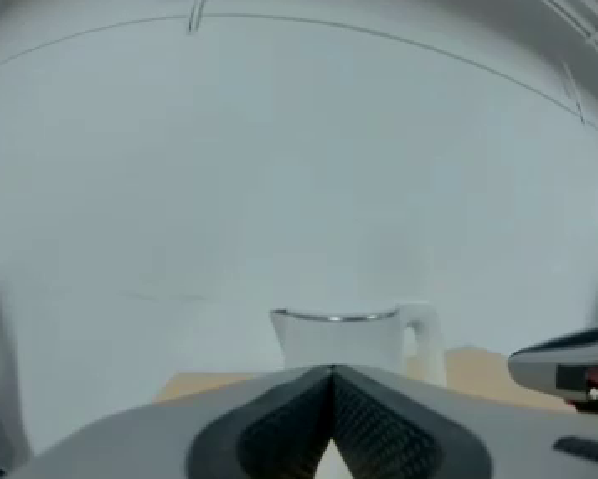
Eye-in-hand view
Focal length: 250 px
table pixel	478,374
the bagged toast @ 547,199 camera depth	No bagged toast in view
direct distance the point at 190,377–the point at 288,262	0.419 m
front-most of the point at 114,267, the point at 196,36	The point at 114,267
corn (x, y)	Not in this picture
